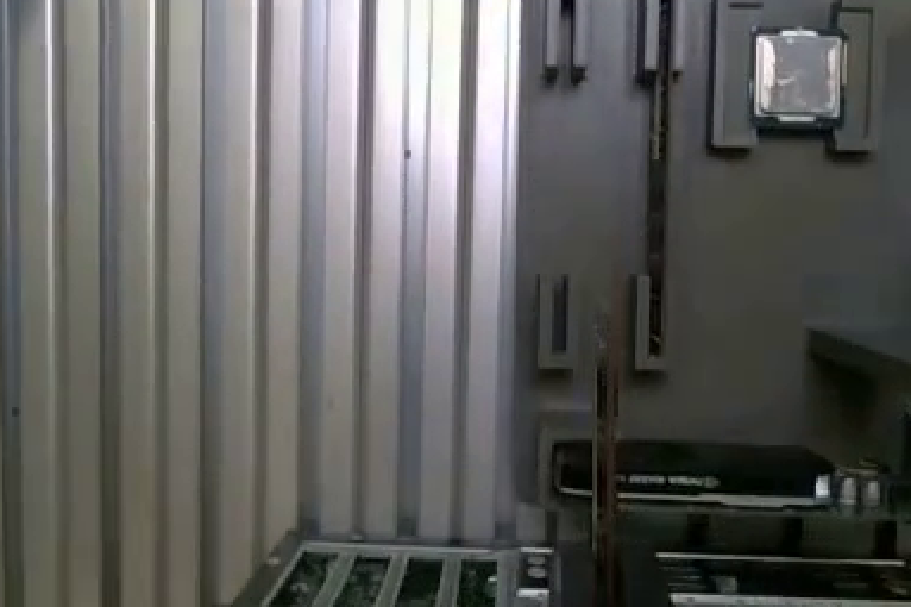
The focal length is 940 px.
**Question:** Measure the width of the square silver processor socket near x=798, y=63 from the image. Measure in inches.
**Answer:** I'd estimate 1.3 in.

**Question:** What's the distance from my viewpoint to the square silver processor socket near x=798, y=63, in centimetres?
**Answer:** 34.8 cm.

